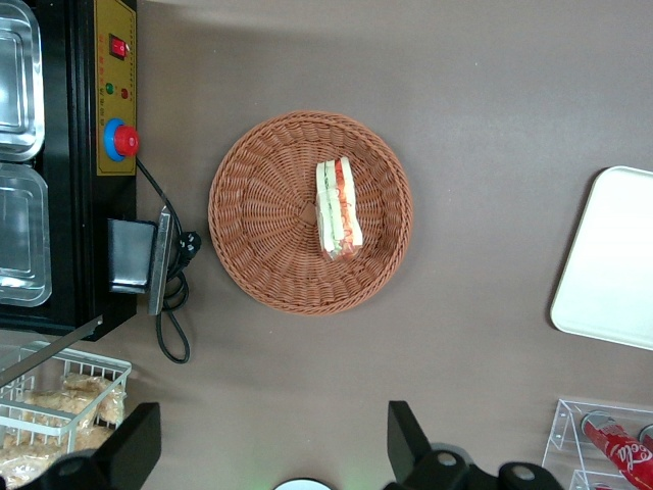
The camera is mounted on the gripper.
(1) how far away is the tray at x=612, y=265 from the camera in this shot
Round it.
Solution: Looks like 61cm.
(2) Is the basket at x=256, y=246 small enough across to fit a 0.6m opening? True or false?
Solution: True.
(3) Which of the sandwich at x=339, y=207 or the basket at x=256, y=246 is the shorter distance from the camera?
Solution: I'd say the sandwich.
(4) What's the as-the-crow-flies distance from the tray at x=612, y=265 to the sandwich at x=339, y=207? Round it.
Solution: My estimate is 44cm.
